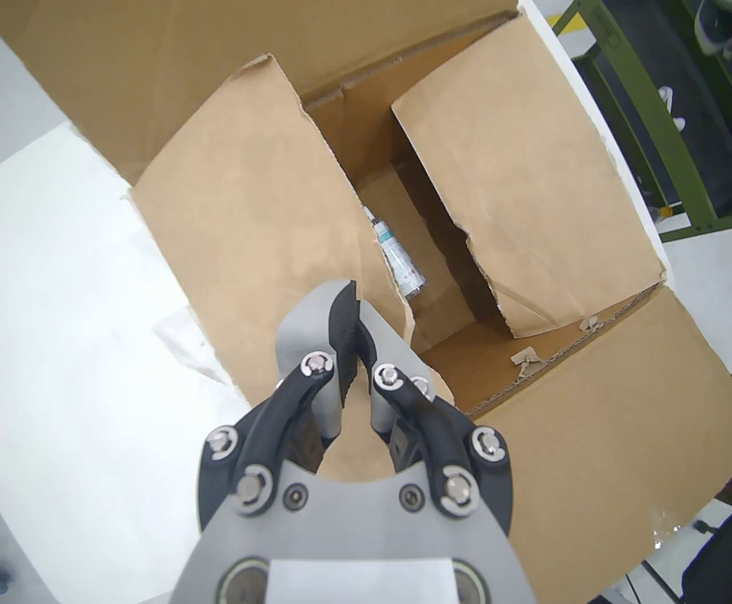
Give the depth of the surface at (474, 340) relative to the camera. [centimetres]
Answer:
Around 28.3cm.
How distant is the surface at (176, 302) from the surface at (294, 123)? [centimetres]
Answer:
Around 26.2cm.
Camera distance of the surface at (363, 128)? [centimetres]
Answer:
Around 23.0cm.
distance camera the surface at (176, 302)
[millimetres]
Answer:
Around 316mm.
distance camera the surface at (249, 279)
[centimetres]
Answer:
Around 16.3cm.
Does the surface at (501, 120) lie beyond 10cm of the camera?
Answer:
Yes.
